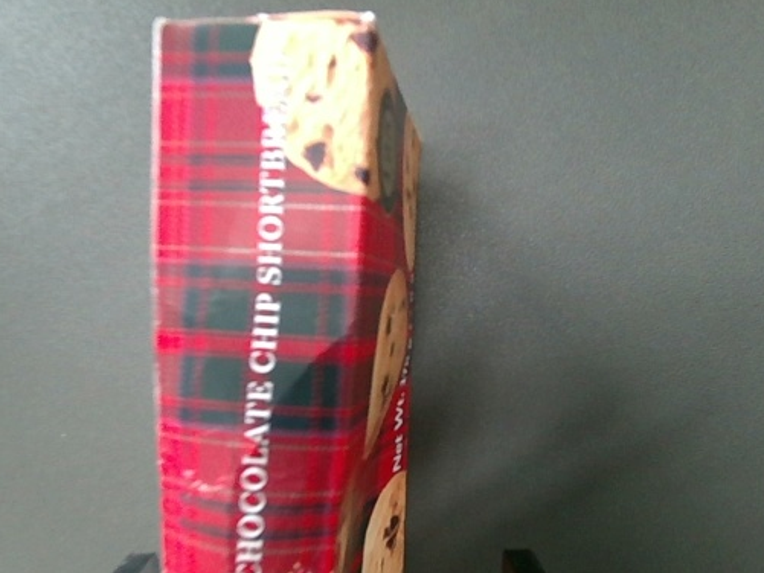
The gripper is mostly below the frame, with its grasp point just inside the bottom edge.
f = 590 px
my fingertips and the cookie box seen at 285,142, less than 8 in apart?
yes

